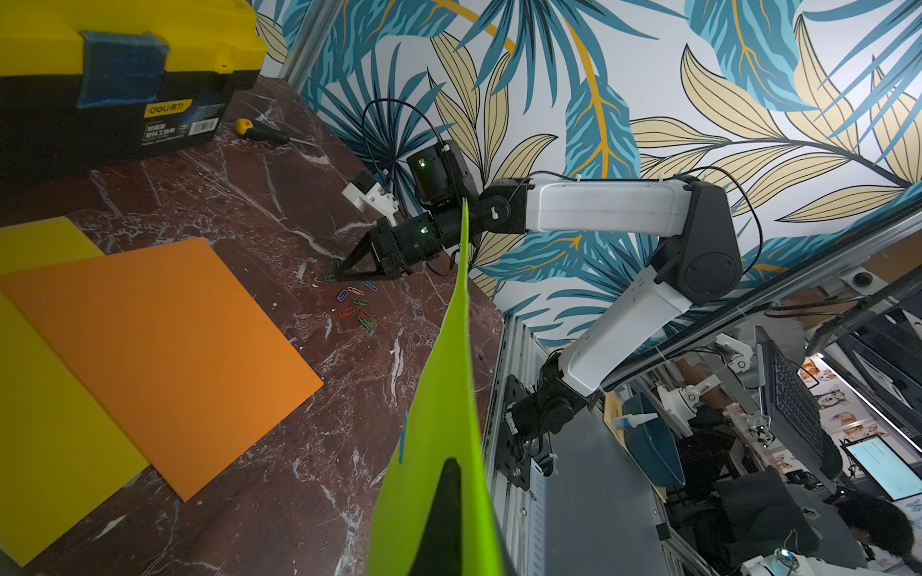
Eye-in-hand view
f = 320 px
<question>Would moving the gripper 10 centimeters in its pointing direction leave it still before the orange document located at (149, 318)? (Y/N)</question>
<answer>Y</answer>
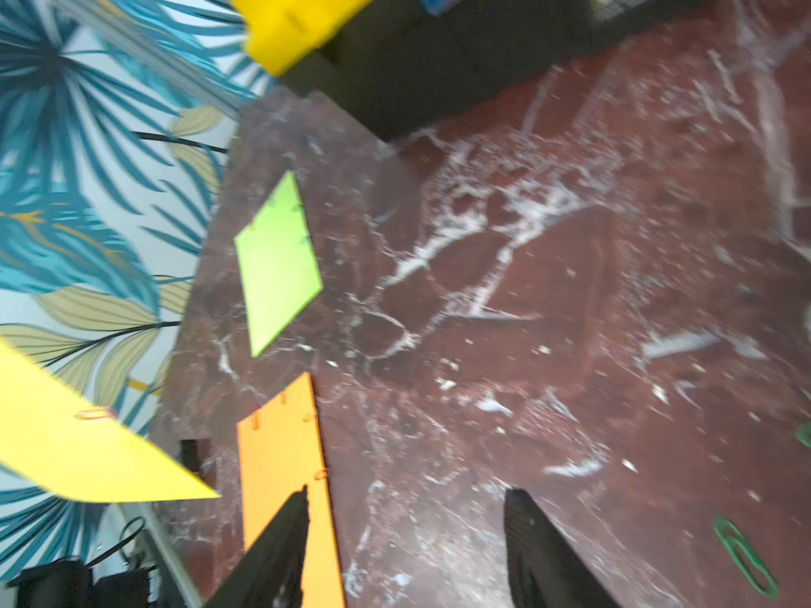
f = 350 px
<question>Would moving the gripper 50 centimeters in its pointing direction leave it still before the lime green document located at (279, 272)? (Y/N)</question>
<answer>N</answer>
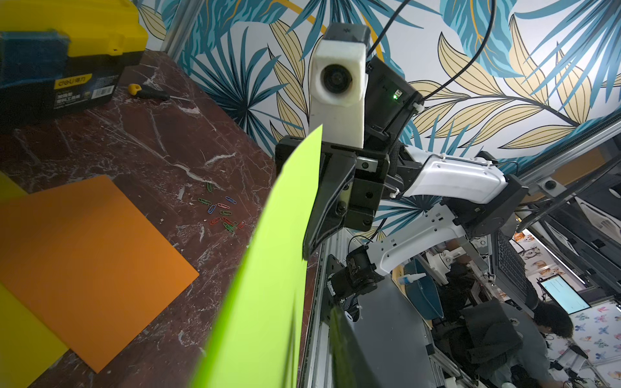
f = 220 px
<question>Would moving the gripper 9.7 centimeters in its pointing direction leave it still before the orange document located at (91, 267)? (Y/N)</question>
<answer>Y</answer>
